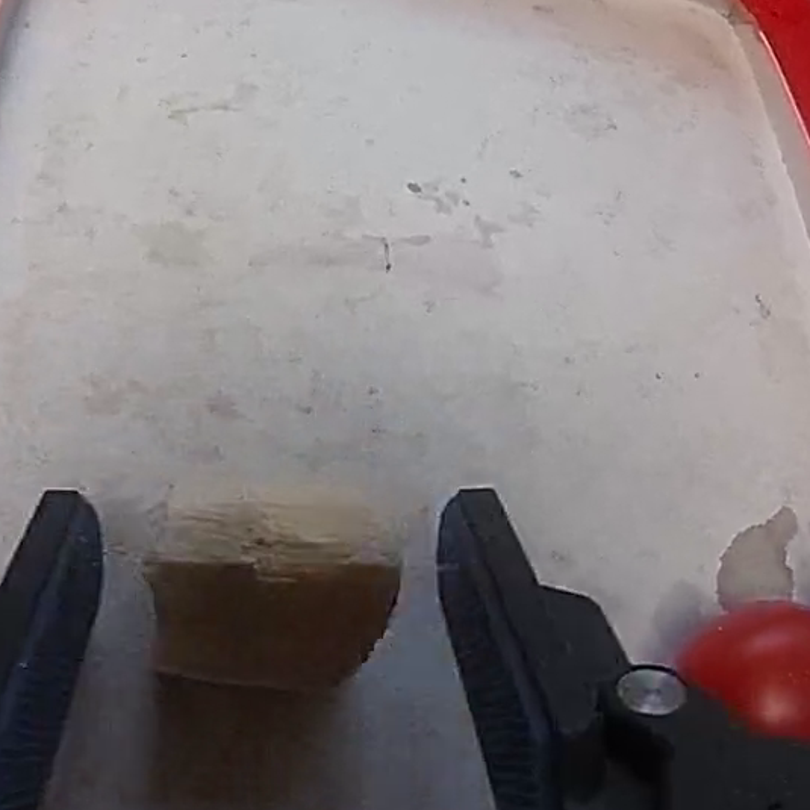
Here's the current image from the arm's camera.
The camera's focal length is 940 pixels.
Turn the picture a full 360 degrees. Is the red tomato at pixel column 771, row 659 now to the right or left of the beige cut chunk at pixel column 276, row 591?

Right.

Sweeping a sheet leftward across the whole view, which ends up covered last: the beige cut chunk or the red tomato at pixel column 771, row 659?

The beige cut chunk.

